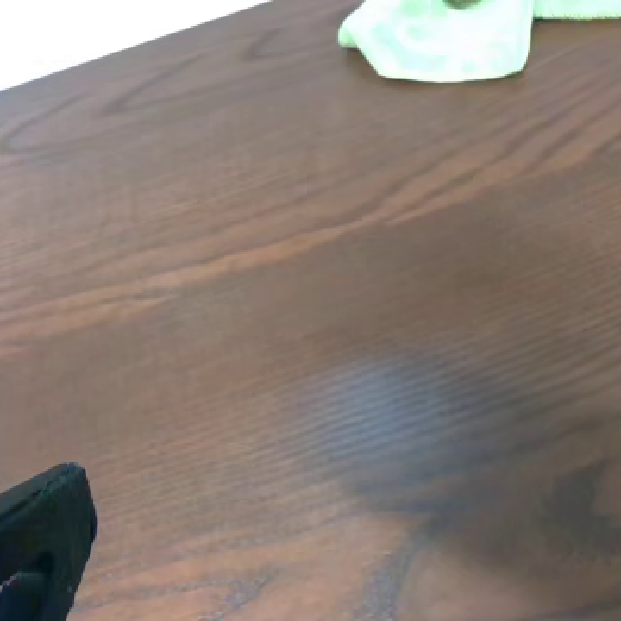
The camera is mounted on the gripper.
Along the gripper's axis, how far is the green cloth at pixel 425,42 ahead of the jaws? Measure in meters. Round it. Still 0.42 m.
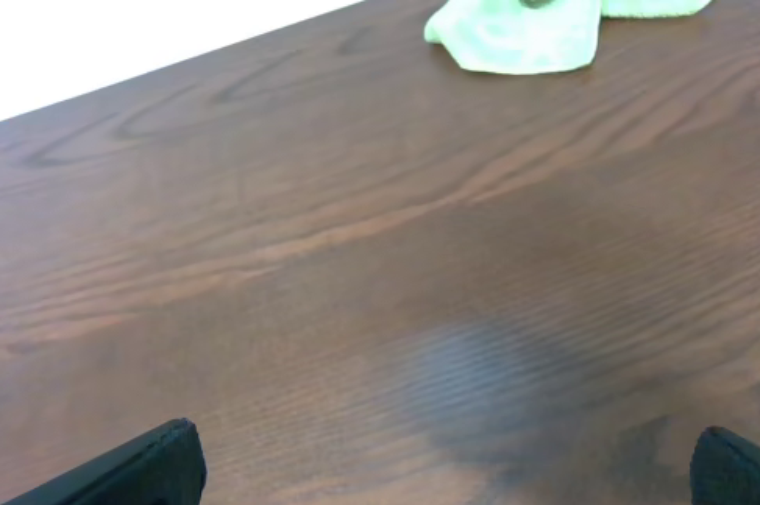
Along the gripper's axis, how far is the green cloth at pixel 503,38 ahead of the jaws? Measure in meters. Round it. Still 0.42 m.
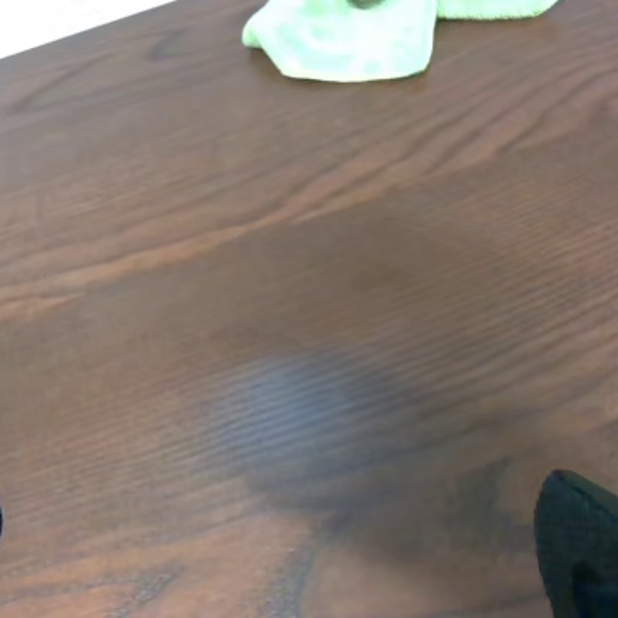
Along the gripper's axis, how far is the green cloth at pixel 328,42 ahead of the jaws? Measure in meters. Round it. Still 0.42 m.
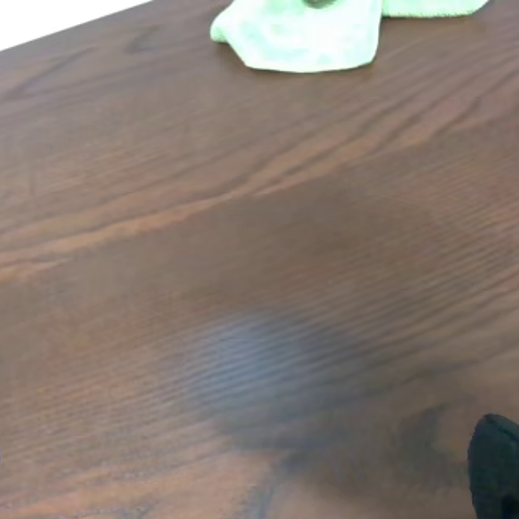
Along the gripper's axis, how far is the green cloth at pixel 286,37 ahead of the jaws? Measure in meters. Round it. Still 0.42 m.
